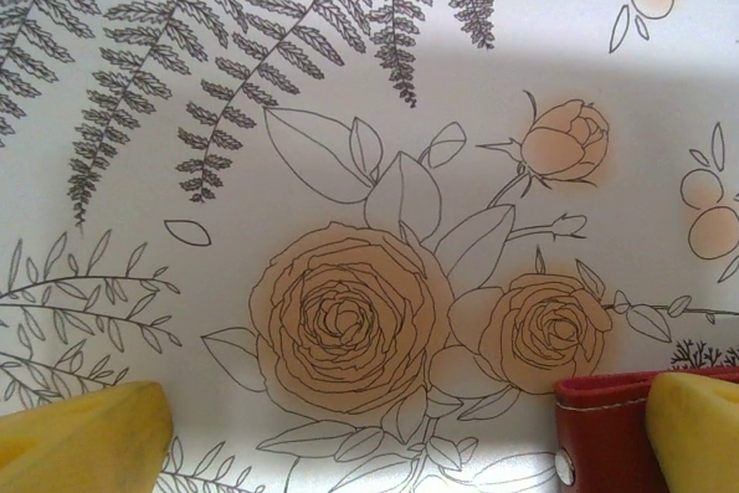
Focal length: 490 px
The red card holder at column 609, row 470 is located 41 mm from the end effector's fingertips.
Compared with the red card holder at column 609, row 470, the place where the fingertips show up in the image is higher.
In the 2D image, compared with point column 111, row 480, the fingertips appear higher.
